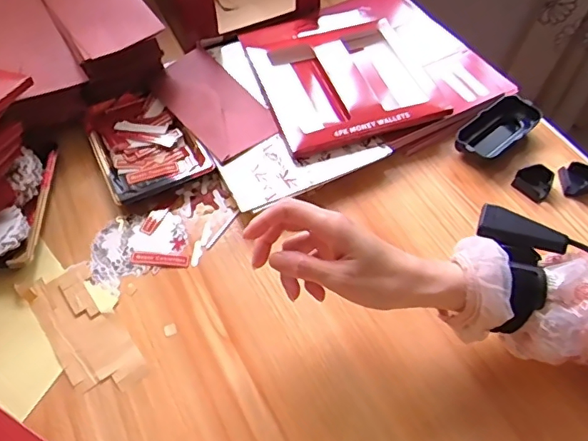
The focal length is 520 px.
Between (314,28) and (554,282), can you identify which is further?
(314,28)

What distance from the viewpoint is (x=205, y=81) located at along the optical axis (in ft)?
2.082

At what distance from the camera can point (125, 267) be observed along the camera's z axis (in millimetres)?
522

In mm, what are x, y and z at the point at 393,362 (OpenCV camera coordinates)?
(89, 127, 463)

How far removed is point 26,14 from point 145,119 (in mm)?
187

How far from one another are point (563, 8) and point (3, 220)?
4.793 feet

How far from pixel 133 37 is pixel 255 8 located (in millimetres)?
220

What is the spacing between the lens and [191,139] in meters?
0.611

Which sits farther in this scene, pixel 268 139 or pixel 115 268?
pixel 268 139

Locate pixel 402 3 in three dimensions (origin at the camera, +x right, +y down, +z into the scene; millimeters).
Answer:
(164, -329, 782)

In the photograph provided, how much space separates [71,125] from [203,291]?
281mm

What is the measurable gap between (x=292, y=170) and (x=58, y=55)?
30.0 centimetres

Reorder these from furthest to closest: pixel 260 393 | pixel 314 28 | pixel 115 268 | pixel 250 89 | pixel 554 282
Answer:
pixel 314 28
pixel 250 89
pixel 115 268
pixel 260 393
pixel 554 282

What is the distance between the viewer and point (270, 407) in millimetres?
442

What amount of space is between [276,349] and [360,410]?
0.091 meters

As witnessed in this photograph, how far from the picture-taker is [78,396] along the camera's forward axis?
44.8cm

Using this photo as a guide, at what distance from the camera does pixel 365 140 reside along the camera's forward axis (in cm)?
58.8

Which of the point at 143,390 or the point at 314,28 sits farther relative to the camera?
the point at 314,28

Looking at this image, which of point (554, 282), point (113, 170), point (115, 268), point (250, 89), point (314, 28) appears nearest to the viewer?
point (554, 282)

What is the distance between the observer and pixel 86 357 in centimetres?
46.6

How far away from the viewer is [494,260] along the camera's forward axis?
1.301 feet

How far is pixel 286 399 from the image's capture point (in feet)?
1.460

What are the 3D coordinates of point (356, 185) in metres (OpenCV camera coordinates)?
(0.072, -0.040, 0.598)
